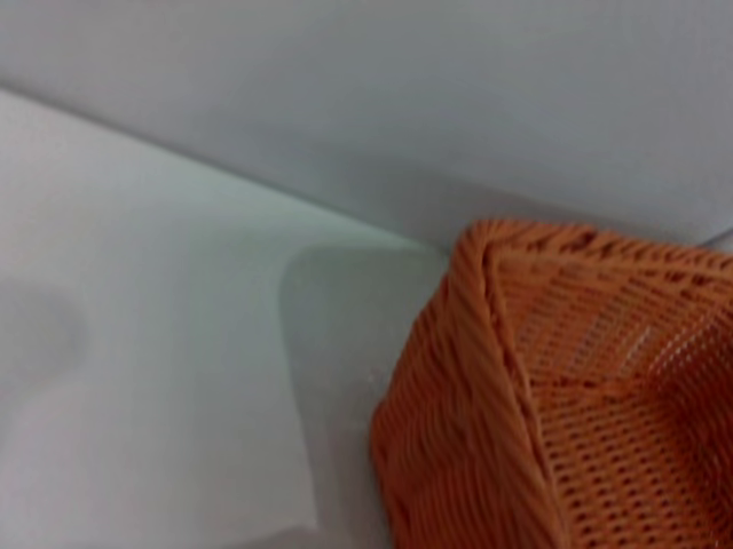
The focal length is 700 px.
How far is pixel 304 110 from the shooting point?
300mm

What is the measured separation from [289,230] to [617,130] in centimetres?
15.5

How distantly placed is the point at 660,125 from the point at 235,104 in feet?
0.608

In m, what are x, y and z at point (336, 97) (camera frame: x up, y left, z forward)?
(0.076, 0.010, 0.293)

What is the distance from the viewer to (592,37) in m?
0.263

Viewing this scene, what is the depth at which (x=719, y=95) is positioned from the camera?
0.964 ft

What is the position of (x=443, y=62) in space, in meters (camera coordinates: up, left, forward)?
(0.085, -0.034, 0.277)

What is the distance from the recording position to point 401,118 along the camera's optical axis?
30.3 cm

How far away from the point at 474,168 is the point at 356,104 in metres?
0.070

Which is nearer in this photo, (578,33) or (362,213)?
(578,33)

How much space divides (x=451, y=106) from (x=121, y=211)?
14.2cm

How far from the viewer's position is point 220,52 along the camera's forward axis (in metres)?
0.271

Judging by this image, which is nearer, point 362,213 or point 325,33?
point 325,33

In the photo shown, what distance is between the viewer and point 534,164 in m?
0.331

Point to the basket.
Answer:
(550, 390)

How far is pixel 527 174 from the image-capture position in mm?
336

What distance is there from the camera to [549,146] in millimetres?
320
